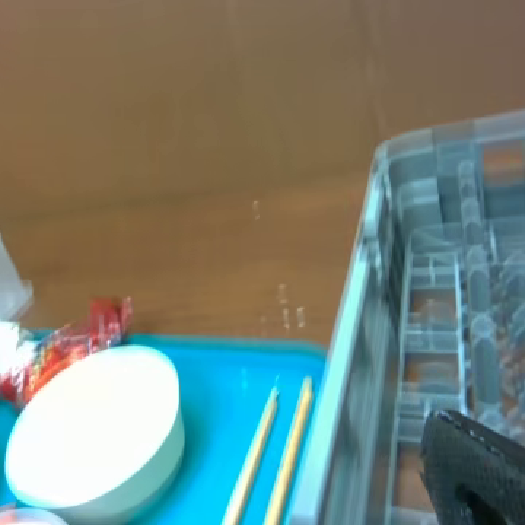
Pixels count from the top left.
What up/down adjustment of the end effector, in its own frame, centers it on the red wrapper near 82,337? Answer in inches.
6.7 in down.
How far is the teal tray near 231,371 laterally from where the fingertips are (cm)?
2.3 cm right.
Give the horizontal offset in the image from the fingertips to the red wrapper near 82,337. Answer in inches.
4.3 in left.
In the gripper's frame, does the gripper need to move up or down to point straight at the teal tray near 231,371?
Down.
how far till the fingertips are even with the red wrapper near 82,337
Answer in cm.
29.0 cm.
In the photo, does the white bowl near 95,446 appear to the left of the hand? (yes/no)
Yes.
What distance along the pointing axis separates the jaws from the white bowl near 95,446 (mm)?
168 mm.
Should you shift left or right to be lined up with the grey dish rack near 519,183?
Right.
